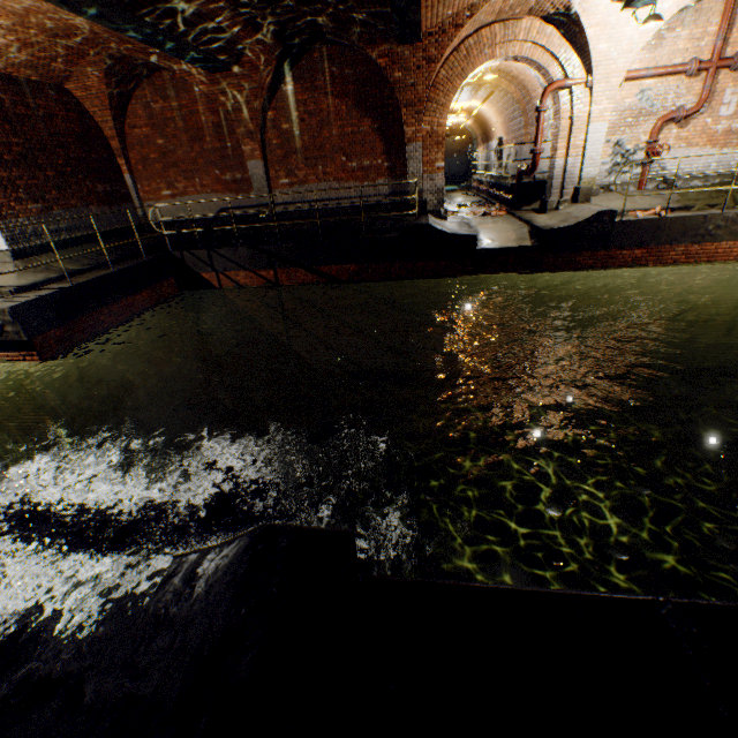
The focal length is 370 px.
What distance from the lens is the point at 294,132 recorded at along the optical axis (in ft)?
37.0

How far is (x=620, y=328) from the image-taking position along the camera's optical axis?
10.6m

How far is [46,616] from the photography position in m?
1.73

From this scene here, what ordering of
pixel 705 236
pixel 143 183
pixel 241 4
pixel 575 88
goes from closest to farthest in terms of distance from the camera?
pixel 241 4, pixel 705 236, pixel 575 88, pixel 143 183

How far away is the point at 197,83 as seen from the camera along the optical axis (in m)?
10.2

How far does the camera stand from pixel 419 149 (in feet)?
35.8

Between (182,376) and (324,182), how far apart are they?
7.69 meters

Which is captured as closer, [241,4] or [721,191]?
[241,4]

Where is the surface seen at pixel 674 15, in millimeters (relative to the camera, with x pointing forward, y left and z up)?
(9039, -7471, 8658)

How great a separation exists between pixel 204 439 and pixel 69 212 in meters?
7.48

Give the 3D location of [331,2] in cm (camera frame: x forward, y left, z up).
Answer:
(747, 76, 741)

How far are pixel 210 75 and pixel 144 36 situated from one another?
3.28 meters

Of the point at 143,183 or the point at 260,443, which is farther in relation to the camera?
the point at 143,183

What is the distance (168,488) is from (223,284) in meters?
6.13

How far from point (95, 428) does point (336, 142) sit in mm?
10264

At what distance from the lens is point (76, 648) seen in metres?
1.56

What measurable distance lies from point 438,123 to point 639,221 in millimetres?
6044

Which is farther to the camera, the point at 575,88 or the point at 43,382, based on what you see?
the point at 575,88

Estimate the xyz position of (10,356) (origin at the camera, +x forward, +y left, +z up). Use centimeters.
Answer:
(756, 734, 25)

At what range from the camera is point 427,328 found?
11.4 m

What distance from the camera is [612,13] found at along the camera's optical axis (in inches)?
330

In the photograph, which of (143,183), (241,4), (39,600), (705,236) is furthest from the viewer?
(143,183)

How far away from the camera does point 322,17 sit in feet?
27.2
